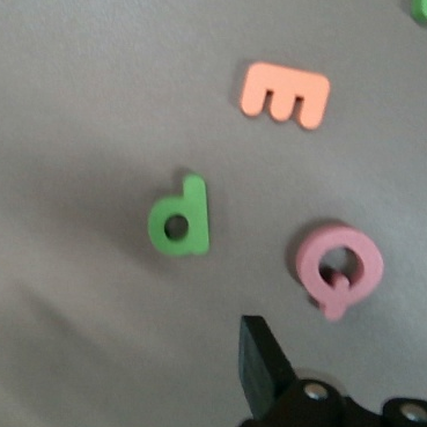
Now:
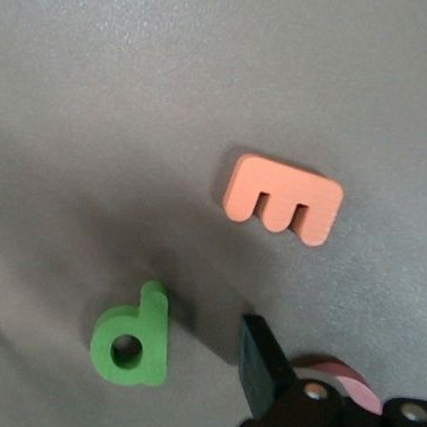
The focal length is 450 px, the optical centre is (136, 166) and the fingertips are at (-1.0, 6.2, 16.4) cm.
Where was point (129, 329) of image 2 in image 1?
[177, 209]
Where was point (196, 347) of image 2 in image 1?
[231, 222]
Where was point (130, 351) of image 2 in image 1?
[179, 228]
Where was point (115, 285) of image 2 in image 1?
[160, 181]
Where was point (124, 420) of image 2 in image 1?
[179, 288]
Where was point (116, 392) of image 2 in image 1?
[171, 264]
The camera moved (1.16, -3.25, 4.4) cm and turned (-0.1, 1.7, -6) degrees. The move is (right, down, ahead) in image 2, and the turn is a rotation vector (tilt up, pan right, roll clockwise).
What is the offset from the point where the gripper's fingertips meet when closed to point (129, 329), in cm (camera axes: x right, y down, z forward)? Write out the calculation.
In image 1: (177, 209)
Lens distortion: small
With the camera's turn undone = (177, 209) rotated by (0.1, -1.7, 6) degrees = (159, 211)
Shift in y = 211 - 329 = -118 px
Pixels from centre = 211 - 166 = 45 px
Depth = (focal length * move down - pixels from centre * move ahead) / shift = (450 * (-3.25) - 45 * 4.4) / (-118) = (-1462.5 - 198) / (-118) = -1660.5 / (-118) = 14.1 cm
Right of the camera = (x - centre x) * depth / focal length = (129 - 136) * 14.1 / 450 = -0.2 cm
Down from the camera = (y - centre y) * depth / focal length = (329 - 166) * 14.1 / 450 = 5.1 cm
Offset = (right, down, depth) - fingertips = (-0.2, 5.1, 14.1) - (-1.0, 6.2, 16.4) = (0.8, -1.1, -2.3) cm
Between the fingers? maybe
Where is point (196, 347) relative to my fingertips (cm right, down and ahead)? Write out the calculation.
In image 1: (231, 222)
Lens distortion: small
With the camera's turn undone = (231, 222) rotated by (0.1, -1.7, 6) degrees = (211, 230)
Shift in y = 230 - 347 = -117 px
Pixels from centre = 230 - 166 = 64 px
Depth = (focal length * move down - pixels from centre * move ahead) / shift = (450 * (-3.25) - 64 * 4.4) / (-117) = (-1462.5 - 281.6) / (-117) = -1744.1 / (-117) = 14.9 cm
Right of the camera = (x - centre x) * depth / focal length = (196 - 136) * 14.9 / 450 = 2.0 cm
Down from the camera = (y - centre y) * depth / focal length = (347 - 166) * 14.9 / 450 = 6.0 cm
Offset = (right, down, depth) - fingertips = (2.0, 6.0, 14.9) - (-1.0, 6.2, 16.4) = (3.0, -0.2, -1.5) cm
Between the fingers? maybe
